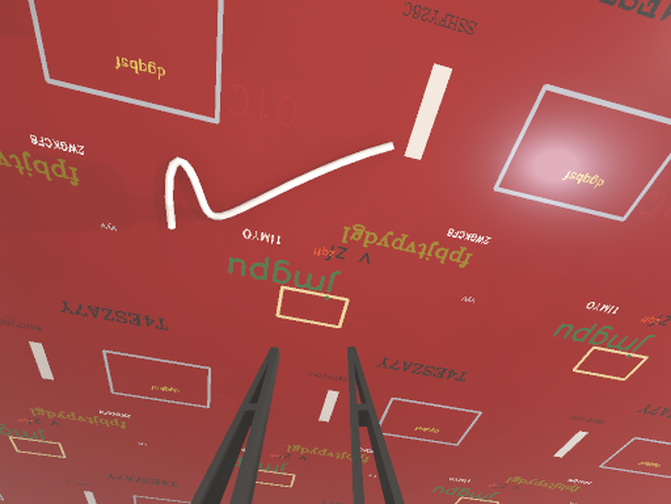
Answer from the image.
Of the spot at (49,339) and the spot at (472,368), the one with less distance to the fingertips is the spot at (472,368).
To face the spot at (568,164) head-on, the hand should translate 17.2 centimetres right and 5.3 centimetres up.
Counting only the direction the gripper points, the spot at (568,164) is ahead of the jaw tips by 11.7 centimetres.
